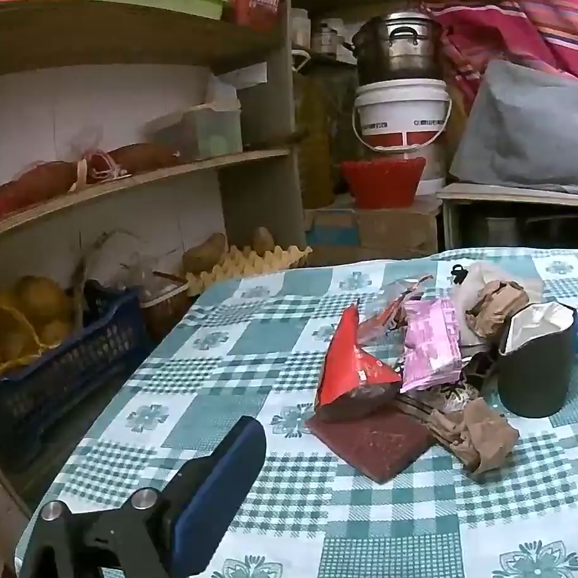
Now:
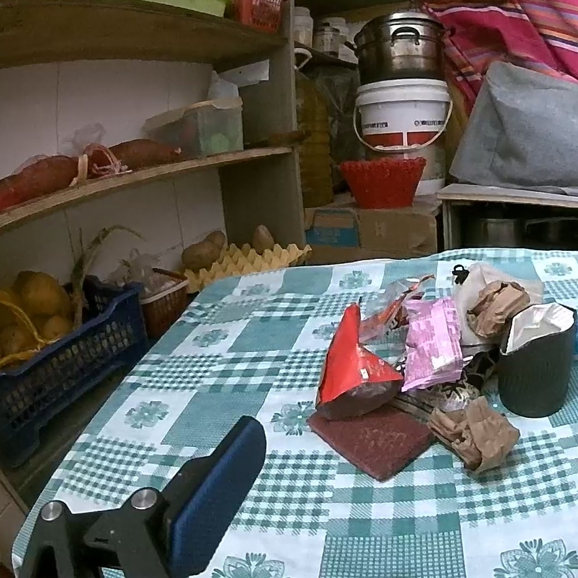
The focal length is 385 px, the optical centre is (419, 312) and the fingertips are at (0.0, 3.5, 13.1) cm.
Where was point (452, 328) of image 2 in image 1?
[451, 328]
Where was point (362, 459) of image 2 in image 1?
[361, 460]
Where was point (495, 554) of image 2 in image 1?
[494, 556]
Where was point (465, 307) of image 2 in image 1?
[464, 306]
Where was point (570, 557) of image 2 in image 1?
[570, 559]
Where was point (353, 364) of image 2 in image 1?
[352, 365]
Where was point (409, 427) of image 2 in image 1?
[408, 428]
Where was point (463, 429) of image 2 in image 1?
[462, 430]
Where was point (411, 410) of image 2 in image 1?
[411, 411]
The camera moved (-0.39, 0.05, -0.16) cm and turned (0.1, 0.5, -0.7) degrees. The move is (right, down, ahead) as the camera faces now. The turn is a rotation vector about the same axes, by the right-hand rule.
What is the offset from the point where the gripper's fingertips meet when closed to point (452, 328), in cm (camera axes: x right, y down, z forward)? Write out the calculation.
Match in image 1: (451, 328)
Lens distortion: small
Without the rotation = (451, 328) rotated by (-0.1, -0.5, 0.7) degrees = (447, 329)
Parallax in x = 447 - 452 = -5 px, too small to triangulate
Depth by eye ≈ 30.0 cm
Right of the camera = (x - centre x) · depth / focal length = (452 - 419) · 30.0 / 385 = 2.6 cm
Down from the camera = (y - centre y) · depth / focal length = (328 - 312) · 30.0 / 385 = 1.2 cm
Offset = (right, down, depth) - fingertips = (2.6, 1.2, 30.0) - (0.0, 3.5, 13.1) = (2.6, -2.3, 16.9) cm
Between the fingers? no
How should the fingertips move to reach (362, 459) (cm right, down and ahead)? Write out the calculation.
Match in image 1: (361, 460)
Lens distortion: small
Without the rotation = (361, 460) rotated by (-0.1, -0.5, 0.7) degrees = (356, 460)
Parallax in x = 356 - 362 = -6 px, too small to triangulate
Depth by eye ≈ 23.8 cm
Right of the camera ≈ -3.7 cm
Down from the camera ≈ 9.6 cm
Offset = (right, down, depth) - fingertips = (-3.7, 9.6, 23.8) - (0.0, 3.5, 13.1) = (-3.7, 6.1, 10.7) cm
Between the fingers? no
